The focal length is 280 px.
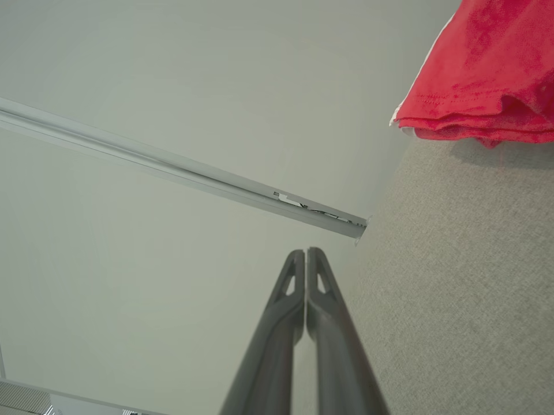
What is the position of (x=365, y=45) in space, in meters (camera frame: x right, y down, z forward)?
(0.190, -0.346, 0.615)

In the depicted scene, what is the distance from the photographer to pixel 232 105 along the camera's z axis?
0.682m

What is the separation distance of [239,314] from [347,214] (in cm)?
47.7

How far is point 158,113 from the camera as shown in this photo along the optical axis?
704 mm

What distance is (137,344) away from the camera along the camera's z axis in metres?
0.962

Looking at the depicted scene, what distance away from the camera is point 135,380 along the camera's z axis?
1023 mm

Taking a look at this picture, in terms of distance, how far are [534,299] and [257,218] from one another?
0.681 m

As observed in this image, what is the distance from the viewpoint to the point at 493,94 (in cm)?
15.4

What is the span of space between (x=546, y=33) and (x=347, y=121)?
1.803 ft

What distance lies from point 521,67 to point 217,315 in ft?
3.064

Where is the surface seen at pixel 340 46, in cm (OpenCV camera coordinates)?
(13.7, -34.3, 62.1)

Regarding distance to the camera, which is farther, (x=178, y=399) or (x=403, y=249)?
(x=178, y=399)

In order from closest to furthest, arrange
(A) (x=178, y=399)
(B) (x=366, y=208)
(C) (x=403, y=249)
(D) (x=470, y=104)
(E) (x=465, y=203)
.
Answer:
(D) (x=470, y=104), (E) (x=465, y=203), (C) (x=403, y=249), (B) (x=366, y=208), (A) (x=178, y=399)

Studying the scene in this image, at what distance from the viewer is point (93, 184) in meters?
0.779

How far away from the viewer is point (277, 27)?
0.619 metres

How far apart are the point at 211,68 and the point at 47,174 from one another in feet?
1.684

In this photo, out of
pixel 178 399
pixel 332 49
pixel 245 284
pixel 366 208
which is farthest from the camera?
pixel 178 399

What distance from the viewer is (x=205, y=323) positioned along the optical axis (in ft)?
3.024

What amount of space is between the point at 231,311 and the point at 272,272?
201 mm

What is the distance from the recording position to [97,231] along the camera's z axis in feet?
2.706

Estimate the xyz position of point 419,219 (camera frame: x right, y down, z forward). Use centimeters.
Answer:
(14.4, 1.2, 27.5)

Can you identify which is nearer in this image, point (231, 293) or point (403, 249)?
point (403, 249)

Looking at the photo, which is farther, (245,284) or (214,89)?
(245,284)
